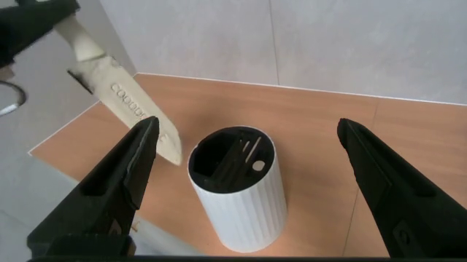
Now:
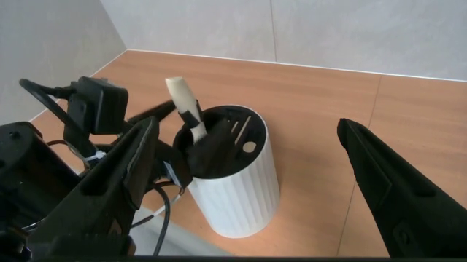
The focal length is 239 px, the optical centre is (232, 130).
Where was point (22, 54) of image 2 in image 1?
[41, 77]
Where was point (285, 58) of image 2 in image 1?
[288, 82]
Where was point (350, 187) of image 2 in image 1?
[351, 205]
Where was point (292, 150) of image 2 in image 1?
[296, 169]
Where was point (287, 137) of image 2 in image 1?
[291, 157]
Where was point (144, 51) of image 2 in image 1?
[153, 73]
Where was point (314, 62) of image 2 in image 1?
[315, 85]
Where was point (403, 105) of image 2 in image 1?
[400, 126]
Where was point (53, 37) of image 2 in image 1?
[70, 61]
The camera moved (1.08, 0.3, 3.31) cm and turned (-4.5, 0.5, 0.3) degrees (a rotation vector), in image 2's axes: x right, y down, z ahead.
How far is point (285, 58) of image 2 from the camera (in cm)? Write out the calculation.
In image 1: (288, 82)
Lens distortion: small
Corrected for the turn = (288, 82) rotated by (4.5, -0.5, -0.3) degrees = (287, 62)
Disparity in y = 62 - 58 = 4 px, too small to triangulate
Depth by eye ≈ 80.7 cm
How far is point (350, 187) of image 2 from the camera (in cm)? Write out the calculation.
In image 1: (351, 205)
Lens distortion: small
Corrected for the turn = (351, 205) rotated by (4.5, -0.5, -0.3) degrees = (346, 184)
Disparity in x = 346 - 350 = -4 px, too small to triangulate
Depth by eye ≈ 48.3 cm
